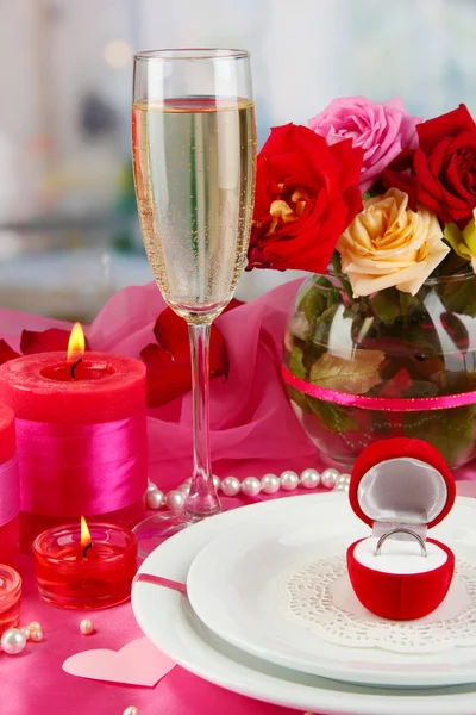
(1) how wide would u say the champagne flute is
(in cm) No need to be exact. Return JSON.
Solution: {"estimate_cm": 5}
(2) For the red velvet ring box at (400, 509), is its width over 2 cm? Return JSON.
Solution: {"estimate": true}
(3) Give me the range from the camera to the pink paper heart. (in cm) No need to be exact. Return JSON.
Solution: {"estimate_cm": 76}
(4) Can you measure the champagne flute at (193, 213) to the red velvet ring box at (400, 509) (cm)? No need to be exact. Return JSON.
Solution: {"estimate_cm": 18}
